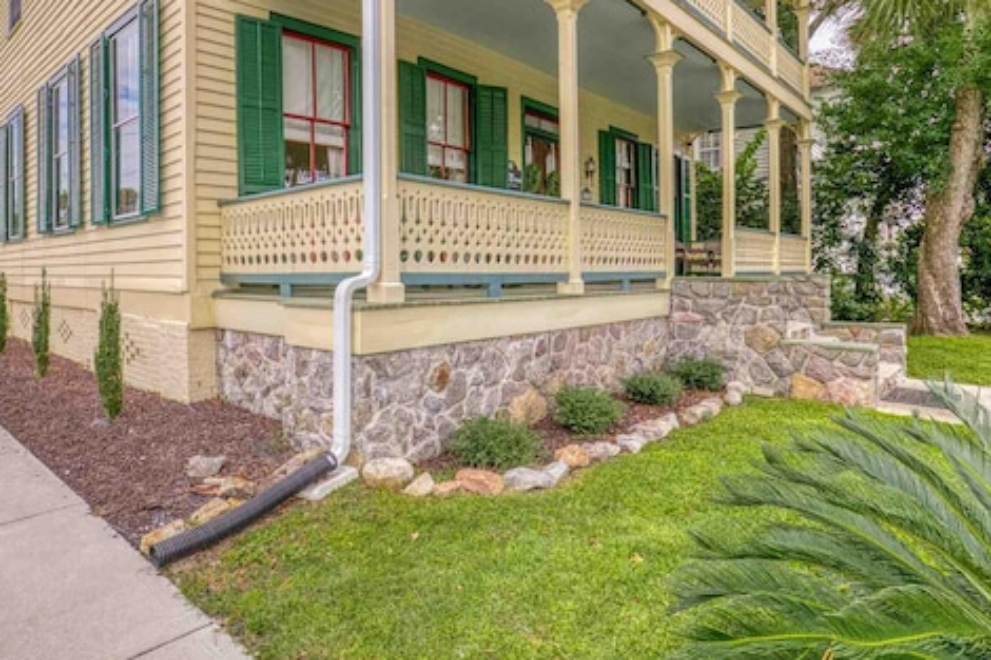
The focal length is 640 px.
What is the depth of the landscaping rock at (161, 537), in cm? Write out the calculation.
Edge pixels: (141, 547), (184, 520)
Real span ≈ 27.1 cm
Span in pixels = √((184 − 141)² + (547 − 520)²) = 51 px
Distance from the camera = focal length × real span ÷ span in pixels = 640 × 27.1 ÷ 51 = 340.1 cm
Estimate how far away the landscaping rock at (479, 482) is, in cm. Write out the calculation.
Edge pixels: (455, 478), (504, 484)
Real span ≈ 32.7 cm
Span in pixels = √((504 − 455)² + (484 − 478)²) = 49 px
Distance from the camera = focal length × real span ÷ span in pixels = 640 × 32.7 ÷ 49 = 427.1 cm
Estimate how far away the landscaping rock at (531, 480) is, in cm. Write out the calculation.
Edge pixels: (504, 479), (551, 479)
Real span ≈ 31.5 cm
Span in pixels = 551 − 504 = 47 px
Distance from the camera = focal length × real span ÷ span in pixels = 640 × 31.5 ÷ 47 = 428.9 cm
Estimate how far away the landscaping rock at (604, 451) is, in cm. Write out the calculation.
Edge pixels: (584, 450), (621, 450)
Real span ≈ 28.3 cm
Span in pixels = 621 − 584 = 37 px
Distance from the camera = focal length × real span ÷ span in pixels = 640 × 28.3 ÷ 37 = 489.5 cm
